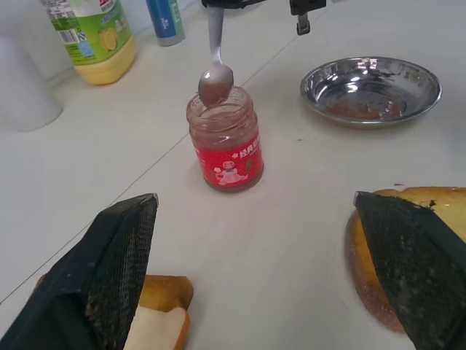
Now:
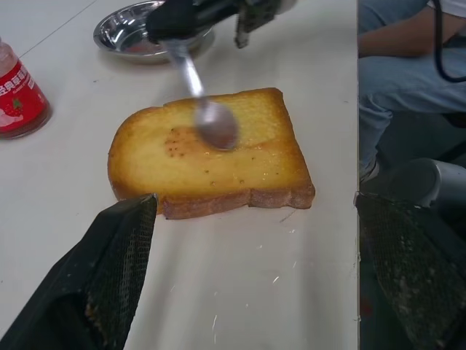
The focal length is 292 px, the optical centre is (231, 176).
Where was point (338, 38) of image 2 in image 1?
out of view
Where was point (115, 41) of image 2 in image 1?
[317, 97]
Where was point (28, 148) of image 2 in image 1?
[244, 206]
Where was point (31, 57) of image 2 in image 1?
hidden
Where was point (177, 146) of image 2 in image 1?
hidden
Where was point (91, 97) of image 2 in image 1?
[299, 158]
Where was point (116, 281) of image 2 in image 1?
on the gripper
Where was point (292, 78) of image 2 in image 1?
out of view
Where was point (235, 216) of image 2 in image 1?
out of view
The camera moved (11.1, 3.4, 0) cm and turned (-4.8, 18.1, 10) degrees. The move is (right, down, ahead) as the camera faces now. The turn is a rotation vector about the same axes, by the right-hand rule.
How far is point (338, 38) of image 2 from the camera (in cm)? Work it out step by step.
Same point in image 1: out of view, so can't triangulate
Depth by eye ≈ 32.9 cm
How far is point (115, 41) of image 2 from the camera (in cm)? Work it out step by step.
Same point in image 1: (317, 97)
Lens distortion: small
Corrected for the turn = (317, 97) rotated by (4.8, -18.1, -10) degrees = (207, 67)
Shift in x = 207 - 115 = 92 px
Pixels from centre = 207 - 231 = -24 px
Depth = (focal length · move right - pixels from centre · move ahead) / shift = (292 · 11.1 - (-24) · 0) / 92 = (3241.2 - 0) / 92 = 3241.2 / 92 = 35.2 cm
